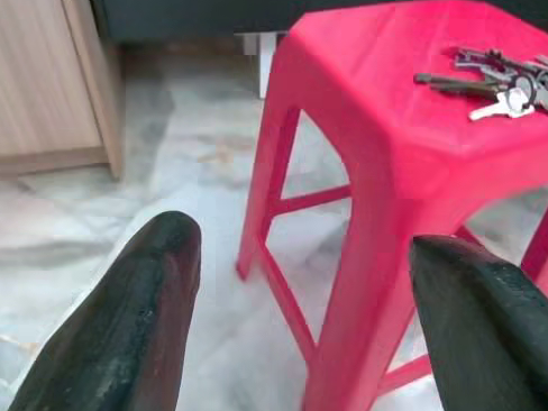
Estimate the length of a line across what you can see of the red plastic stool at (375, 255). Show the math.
Actual span ≈ 51.0 cm
Edge pixels: (305, 392), (502, 11)
Apparent span = √((502 − 305)² + (392 − 11)²) = 429 px
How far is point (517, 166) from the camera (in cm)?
34.7
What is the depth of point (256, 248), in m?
0.69
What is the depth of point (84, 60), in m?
0.76
